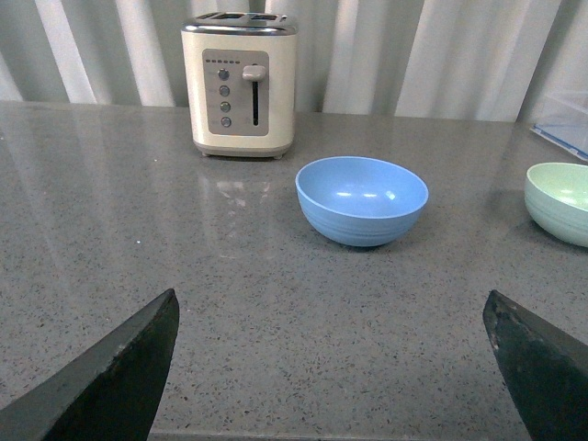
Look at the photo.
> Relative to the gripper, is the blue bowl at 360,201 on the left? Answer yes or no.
no
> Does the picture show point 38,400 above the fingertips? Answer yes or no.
No.
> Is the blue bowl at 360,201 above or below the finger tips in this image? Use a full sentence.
In the image, the blue bowl at 360,201 is above the finger tips.
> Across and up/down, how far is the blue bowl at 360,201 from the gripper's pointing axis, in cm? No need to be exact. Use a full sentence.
In gripper coordinates, pointing the fingers straight at the blue bowl at 360,201 calls for a shift of 7 centimeters to the right and 12 centimeters down.
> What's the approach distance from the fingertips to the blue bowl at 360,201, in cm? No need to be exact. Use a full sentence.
The fingertips would draw level with the blue bowl at 360,201 after a forward move of 32 centimeters.
